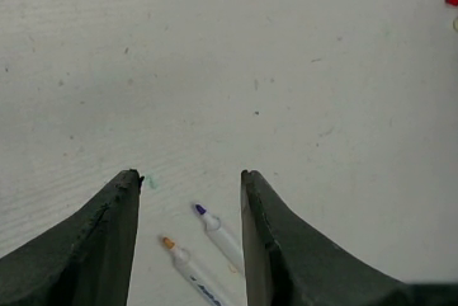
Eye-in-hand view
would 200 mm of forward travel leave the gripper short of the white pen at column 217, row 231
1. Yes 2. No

2

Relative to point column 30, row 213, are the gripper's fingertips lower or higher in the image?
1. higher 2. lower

1

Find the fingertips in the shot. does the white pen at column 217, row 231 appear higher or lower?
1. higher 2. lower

2

